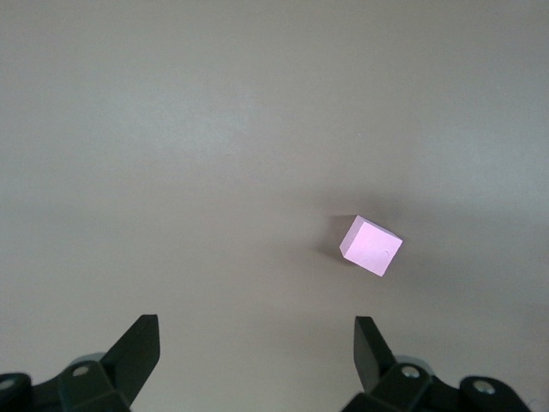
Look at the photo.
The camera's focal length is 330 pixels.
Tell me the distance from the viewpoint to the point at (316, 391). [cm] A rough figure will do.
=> 57 cm
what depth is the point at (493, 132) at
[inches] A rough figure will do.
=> 20 in
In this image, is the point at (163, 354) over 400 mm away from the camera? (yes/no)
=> yes
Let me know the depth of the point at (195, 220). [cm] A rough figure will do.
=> 54 cm
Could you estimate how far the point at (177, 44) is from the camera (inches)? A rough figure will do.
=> 20 in
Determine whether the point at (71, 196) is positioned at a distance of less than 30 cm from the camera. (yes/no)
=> no
